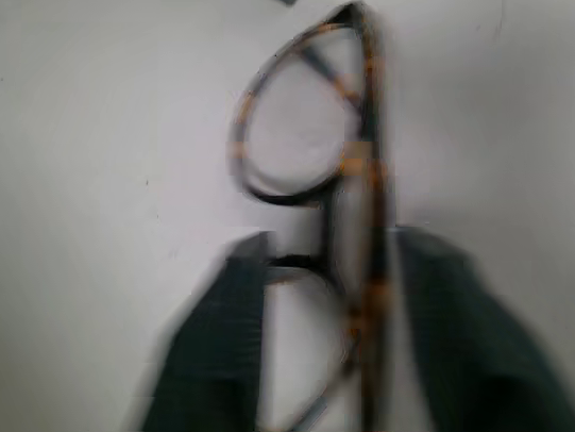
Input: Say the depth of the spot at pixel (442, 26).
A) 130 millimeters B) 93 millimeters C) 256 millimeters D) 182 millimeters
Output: A
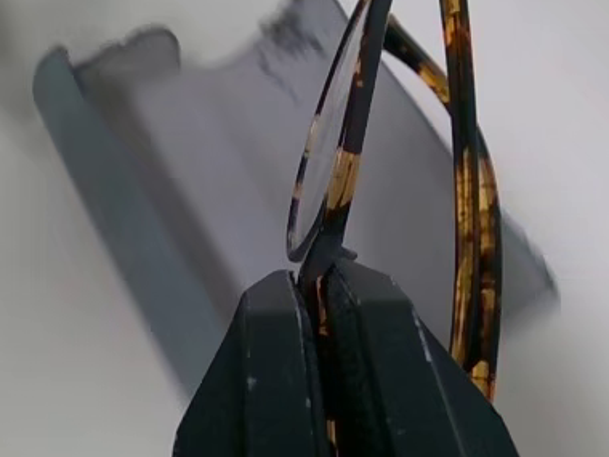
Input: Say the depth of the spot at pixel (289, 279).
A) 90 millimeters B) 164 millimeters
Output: A
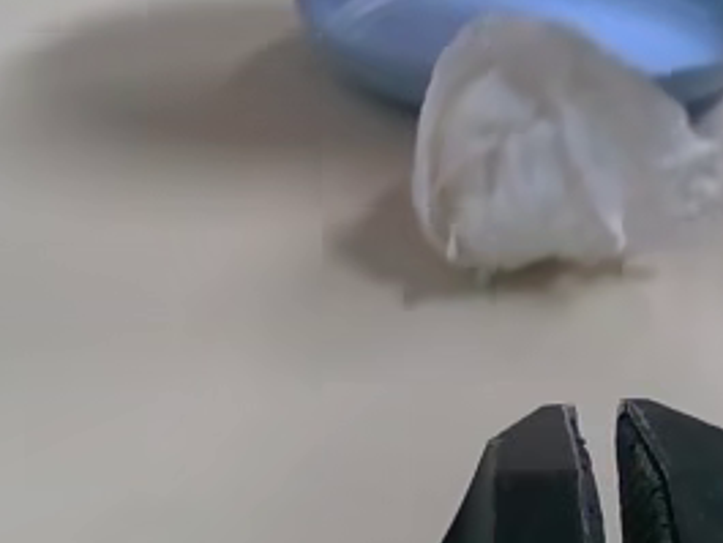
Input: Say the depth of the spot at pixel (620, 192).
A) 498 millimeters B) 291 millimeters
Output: B
